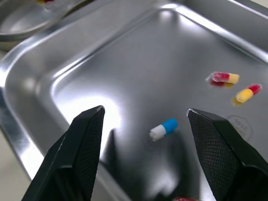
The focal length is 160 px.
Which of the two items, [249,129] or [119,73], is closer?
[249,129]

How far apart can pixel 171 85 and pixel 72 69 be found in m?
0.088

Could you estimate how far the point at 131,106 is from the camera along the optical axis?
0.421 feet

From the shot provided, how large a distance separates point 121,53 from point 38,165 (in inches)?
4.42

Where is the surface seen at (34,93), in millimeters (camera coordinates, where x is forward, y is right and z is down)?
(127, -78, -6)

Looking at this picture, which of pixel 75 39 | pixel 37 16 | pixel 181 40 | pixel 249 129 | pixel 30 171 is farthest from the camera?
pixel 37 16

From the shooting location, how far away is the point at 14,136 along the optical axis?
9.5cm

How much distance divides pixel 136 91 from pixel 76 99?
0.161 feet

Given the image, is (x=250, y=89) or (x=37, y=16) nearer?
(x=250, y=89)

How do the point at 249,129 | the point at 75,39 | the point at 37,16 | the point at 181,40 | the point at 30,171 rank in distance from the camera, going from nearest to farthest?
the point at 30,171 → the point at 249,129 → the point at 75,39 → the point at 181,40 → the point at 37,16

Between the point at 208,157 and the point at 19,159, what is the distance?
0.100m

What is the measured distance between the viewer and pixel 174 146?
113 mm

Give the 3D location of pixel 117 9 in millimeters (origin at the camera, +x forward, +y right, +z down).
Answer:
(156, -16, -89)

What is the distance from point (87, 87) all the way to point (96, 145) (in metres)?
0.065

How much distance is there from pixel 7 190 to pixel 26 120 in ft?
0.148

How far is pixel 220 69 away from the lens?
0.145 meters

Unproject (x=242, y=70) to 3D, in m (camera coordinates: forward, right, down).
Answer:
(0.144, 0.096, -0.028)

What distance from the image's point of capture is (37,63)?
0.420ft

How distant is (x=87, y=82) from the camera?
0.459ft

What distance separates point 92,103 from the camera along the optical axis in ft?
0.426

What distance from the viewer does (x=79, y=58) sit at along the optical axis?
14.8 centimetres

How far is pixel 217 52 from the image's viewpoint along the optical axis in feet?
0.509
